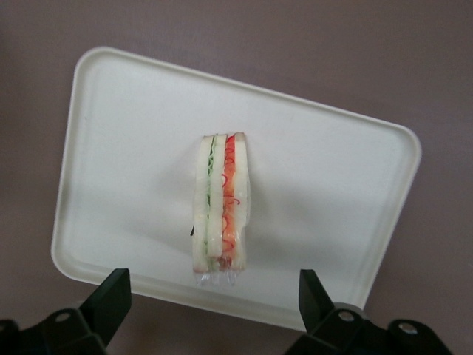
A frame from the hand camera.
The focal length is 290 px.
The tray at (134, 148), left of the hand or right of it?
left
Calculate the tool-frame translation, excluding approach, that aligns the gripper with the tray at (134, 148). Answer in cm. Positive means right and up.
(-10.3, 6.2)
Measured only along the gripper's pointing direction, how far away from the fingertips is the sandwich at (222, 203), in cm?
9.6
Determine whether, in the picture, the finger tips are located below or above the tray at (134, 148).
below
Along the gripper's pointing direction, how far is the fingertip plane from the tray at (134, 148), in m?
0.167
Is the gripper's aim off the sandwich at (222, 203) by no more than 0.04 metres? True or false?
true
